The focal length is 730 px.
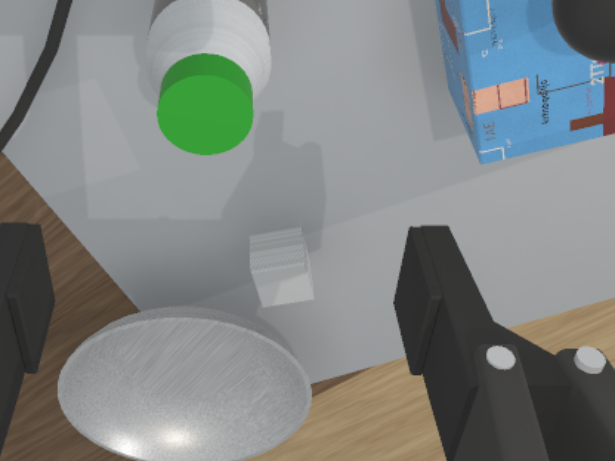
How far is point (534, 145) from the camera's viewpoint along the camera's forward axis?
0.298m

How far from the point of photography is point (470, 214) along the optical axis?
40.2cm

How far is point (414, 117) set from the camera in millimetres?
355

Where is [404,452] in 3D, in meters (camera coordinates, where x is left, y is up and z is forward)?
(-0.106, -0.246, 0.848)

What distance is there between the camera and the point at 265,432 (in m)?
0.486

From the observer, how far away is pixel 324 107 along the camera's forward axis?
34.7 centimetres

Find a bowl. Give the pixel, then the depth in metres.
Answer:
(185, 387), 0.485 metres

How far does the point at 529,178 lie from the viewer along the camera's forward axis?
1.271ft

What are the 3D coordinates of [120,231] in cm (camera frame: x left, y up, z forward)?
(10.2, -0.1, 39.1)

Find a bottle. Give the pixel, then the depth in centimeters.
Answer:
(209,40), 22.5 centimeters

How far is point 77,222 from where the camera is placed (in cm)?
38.5

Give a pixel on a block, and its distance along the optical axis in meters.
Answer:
(281, 266), 0.378 meters

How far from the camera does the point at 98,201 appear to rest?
14.79 inches
